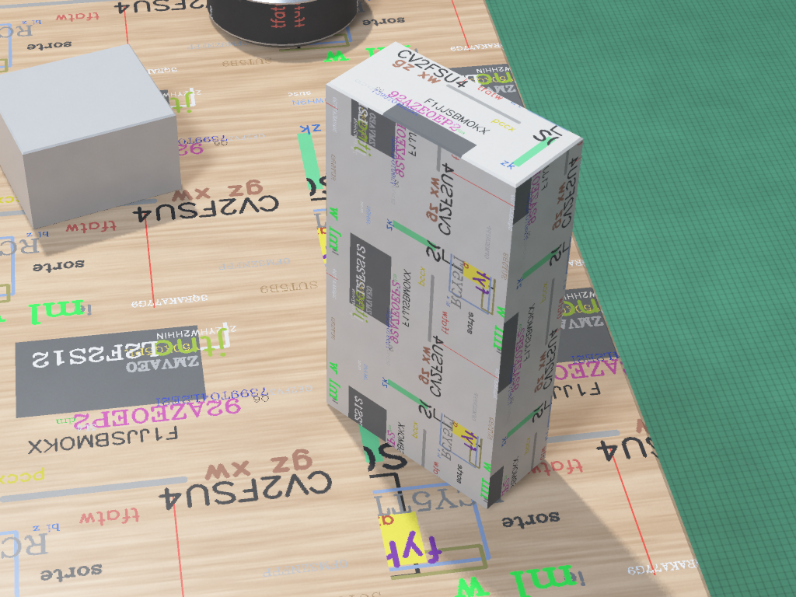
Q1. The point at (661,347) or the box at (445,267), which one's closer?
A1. the box at (445,267)

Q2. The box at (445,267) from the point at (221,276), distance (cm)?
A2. 19.3 cm

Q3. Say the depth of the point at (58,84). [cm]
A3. 84.4 cm

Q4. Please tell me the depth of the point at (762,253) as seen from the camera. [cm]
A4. 219.7 cm

